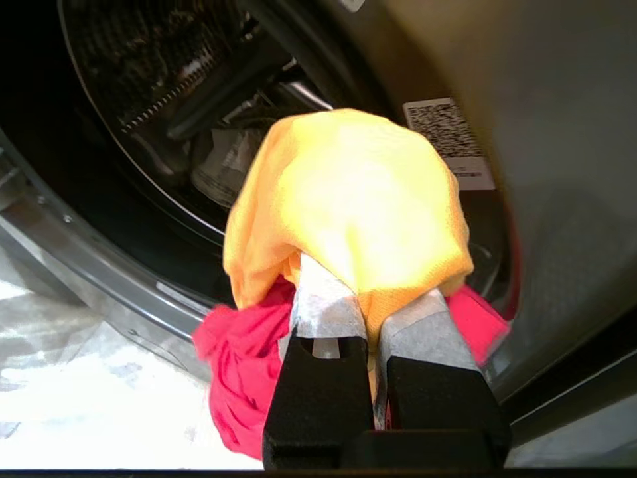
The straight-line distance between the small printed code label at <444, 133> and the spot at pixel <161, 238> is 43.5 cm.
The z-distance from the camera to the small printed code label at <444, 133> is 20.6 cm.
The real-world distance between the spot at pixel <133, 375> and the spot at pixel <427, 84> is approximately 84.7 cm.
